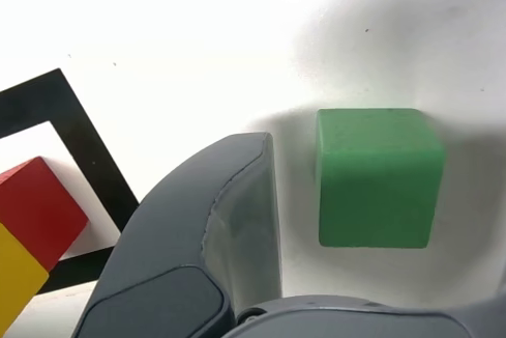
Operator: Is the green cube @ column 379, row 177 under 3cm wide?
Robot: No
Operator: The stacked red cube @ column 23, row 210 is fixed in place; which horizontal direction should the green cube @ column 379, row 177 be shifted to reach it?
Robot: Left
